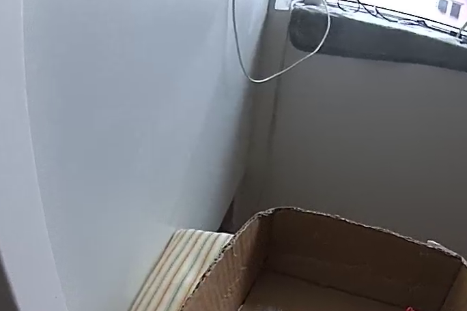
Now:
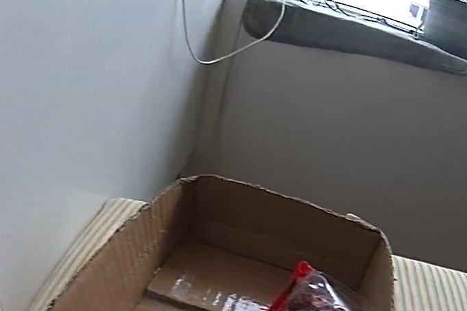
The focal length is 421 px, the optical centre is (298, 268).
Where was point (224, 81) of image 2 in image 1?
[274, 99]
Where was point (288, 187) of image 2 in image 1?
[346, 201]
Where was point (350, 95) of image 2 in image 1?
[403, 105]
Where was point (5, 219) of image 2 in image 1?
[81, 269]
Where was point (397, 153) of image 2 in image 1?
[452, 161]
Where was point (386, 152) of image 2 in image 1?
[442, 160]
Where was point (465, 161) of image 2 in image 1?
out of view
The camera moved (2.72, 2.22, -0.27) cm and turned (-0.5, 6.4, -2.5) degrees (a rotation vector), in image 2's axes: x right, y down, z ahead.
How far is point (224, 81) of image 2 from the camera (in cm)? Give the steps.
Same point in image 1: (274, 99)
Lens distortion: too large to triangulate
Estimated depth ≈ 71.2 cm
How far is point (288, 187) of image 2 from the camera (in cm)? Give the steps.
Same point in image 1: (346, 201)
Lens distortion: small
Corrected for the turn = (346, 201) rotated by (0.5, -6.4, 2.5) degrees = (302, 199)
Disparity in x = 302 - 288 = 14 px
Pixels from centre = 302 - 298 = 4 px
Depth = (focal length · move right - pixels from centre · move ahead) / disparity = (421 · 2.72 - 4 · (-0.27)) / 14 = (1145.12 - (-1.08)) / 14 = 1146.2 / 14 = 81.9 cm
